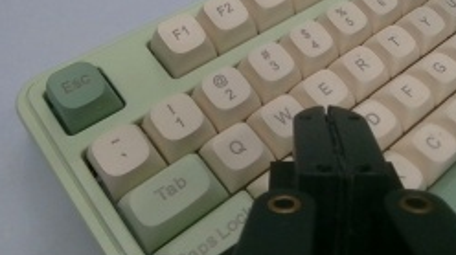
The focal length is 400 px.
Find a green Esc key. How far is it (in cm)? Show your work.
Location: (83, 98)
Edge pixels: (66, 68), (96, 122)
Size in the image = sqrt((96 - 66)^2 + (122 - 68)^2) = 62 px
Actual size: about 1.9 cm
Distance = focal length * actual size / size in the image = 400 * 1.9 / 62 = 12.3 cm
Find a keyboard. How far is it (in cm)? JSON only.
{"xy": [364, 30], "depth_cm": 15.6}
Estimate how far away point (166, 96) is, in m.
0.136
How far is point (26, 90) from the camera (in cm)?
13.2
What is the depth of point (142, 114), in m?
0.132
